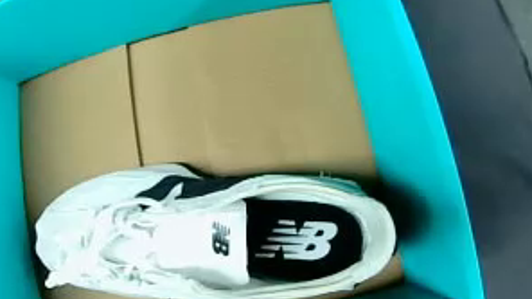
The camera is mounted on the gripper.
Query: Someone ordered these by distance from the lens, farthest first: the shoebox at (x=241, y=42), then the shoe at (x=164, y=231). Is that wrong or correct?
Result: correct
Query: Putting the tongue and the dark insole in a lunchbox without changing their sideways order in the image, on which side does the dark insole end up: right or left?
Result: right
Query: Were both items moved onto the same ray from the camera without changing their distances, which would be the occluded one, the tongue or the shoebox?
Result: the shoebox
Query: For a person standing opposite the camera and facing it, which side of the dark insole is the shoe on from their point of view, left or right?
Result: right
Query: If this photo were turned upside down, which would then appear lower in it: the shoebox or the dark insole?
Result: the shoebox
